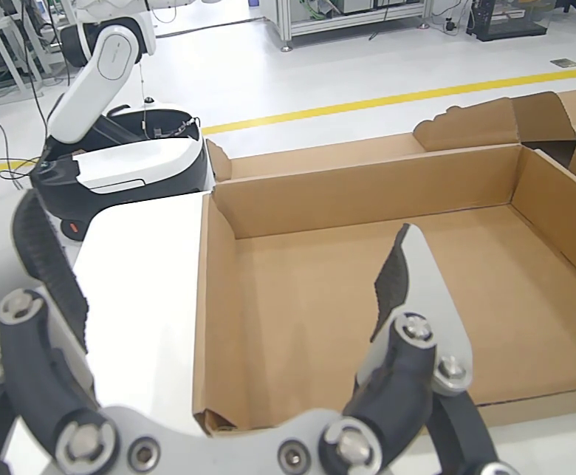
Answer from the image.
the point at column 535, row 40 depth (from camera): 103.3 in.
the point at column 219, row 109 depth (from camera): 85.9 in.
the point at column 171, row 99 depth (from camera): 91.8 in.
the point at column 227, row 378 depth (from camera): 9.6 in.
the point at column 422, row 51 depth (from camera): 101.1 in.
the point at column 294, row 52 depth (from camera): 107.3 in.
